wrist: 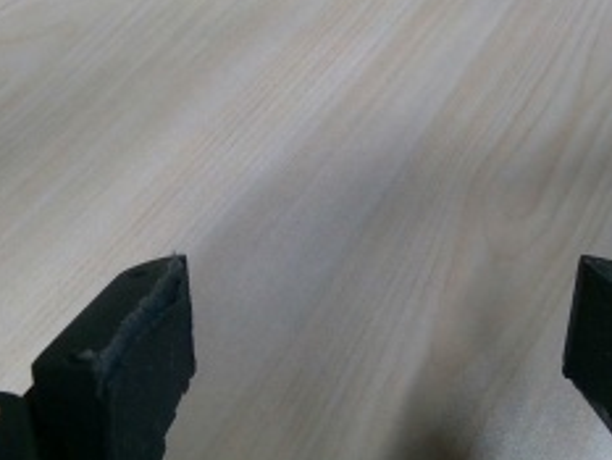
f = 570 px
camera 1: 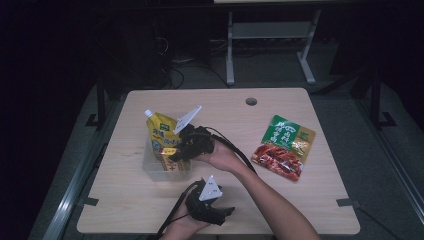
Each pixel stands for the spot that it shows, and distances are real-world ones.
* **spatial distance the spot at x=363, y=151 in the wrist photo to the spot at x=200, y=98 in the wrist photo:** 5cm
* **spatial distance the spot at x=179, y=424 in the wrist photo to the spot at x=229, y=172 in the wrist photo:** 7cm
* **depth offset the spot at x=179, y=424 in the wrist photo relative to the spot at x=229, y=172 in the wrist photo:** -4cm
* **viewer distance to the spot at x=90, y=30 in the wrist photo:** 20cm
